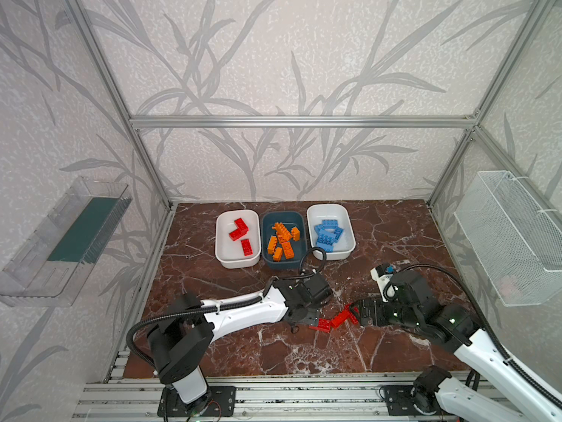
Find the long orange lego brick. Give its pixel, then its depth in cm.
(281, 231), 108.1 cm
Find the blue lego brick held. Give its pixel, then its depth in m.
(327, 224), 1.132 m
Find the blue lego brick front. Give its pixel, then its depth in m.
(338, 231), 1.091 m
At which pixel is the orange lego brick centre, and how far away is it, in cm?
(277, 257), 101.5 cm
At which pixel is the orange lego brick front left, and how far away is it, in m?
(288, 250), 1.046 m
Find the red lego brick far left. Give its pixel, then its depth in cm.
(236, 234), 109.5 cm
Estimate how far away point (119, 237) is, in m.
0.95
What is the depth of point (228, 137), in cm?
102.7
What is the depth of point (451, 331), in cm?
50.2
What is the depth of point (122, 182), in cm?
95.8
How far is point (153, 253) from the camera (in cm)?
111.7
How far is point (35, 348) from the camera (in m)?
0.63
